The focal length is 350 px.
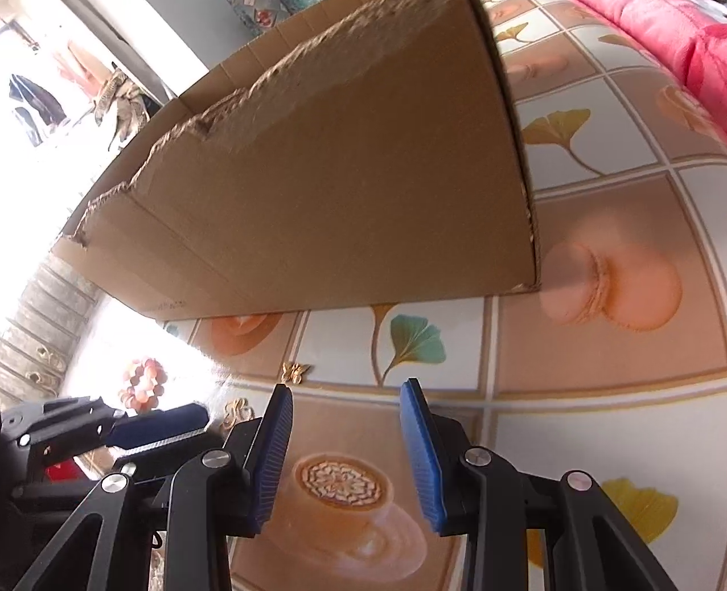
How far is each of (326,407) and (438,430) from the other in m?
0.066

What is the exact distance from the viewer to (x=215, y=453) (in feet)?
0.246

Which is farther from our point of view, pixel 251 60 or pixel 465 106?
pixel 251 60

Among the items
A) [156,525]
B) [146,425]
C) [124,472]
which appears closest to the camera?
[156,525]

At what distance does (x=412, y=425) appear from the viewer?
98mm

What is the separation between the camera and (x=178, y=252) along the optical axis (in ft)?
0.487

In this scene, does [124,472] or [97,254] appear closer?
[124,472]

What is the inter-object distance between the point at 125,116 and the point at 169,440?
2033mm

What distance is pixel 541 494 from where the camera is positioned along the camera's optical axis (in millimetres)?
67

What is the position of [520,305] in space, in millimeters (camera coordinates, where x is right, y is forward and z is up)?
(61, 127, -4)

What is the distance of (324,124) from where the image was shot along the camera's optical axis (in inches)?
3.19

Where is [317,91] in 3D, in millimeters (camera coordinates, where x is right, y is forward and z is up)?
(-10, 73, 49)

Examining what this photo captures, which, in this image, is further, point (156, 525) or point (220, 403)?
point (220, 403)

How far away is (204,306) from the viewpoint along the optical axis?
20.2 cm

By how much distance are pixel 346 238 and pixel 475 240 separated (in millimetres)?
44

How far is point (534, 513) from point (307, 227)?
111 mm

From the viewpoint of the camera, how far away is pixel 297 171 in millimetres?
97

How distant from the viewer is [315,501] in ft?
0.394

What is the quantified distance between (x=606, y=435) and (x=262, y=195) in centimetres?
13.6

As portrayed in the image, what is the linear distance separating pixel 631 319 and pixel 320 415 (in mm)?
130

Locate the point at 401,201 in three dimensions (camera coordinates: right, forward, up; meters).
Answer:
(0.011, 0.101, 0.028)

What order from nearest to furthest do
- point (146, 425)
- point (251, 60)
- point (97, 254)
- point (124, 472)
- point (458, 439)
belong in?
point (458, 439), point (124, 472), point (146, 425), point (97, 254), point (251, 60)

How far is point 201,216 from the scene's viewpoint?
0.122m
